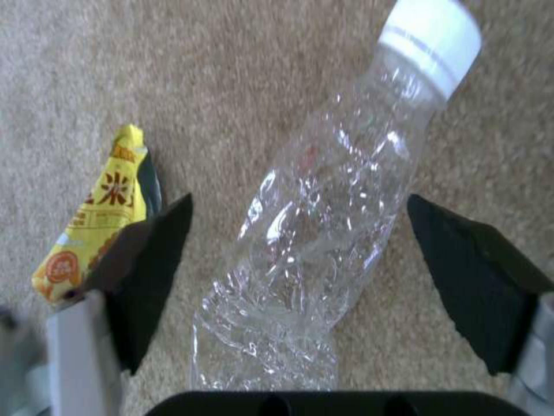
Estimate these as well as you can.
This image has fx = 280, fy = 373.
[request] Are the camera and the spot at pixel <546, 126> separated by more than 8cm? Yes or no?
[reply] yes
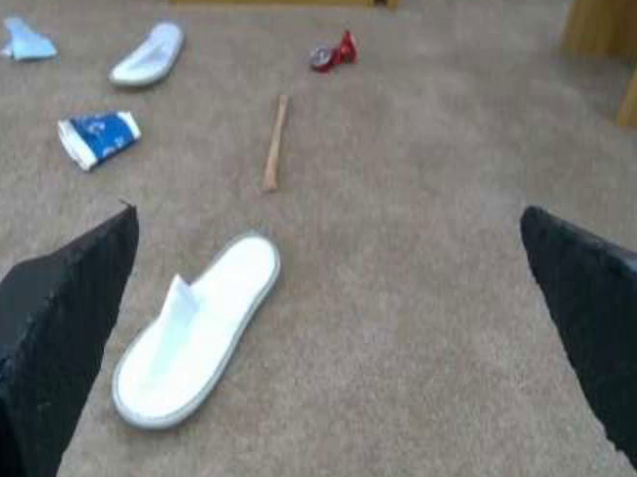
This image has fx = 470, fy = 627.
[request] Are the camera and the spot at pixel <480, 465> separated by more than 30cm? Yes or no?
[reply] yes
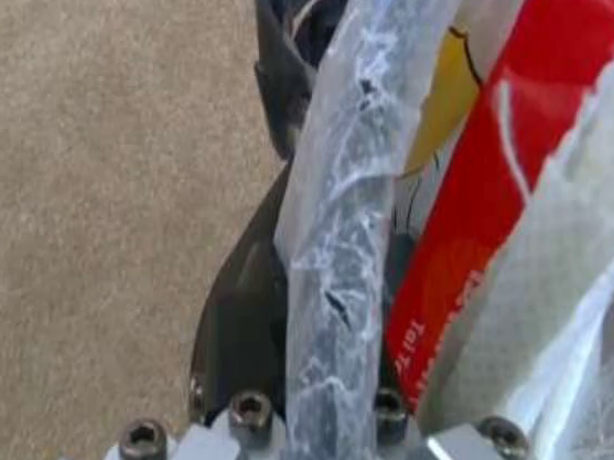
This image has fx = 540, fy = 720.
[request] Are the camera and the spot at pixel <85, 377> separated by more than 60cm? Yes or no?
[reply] no
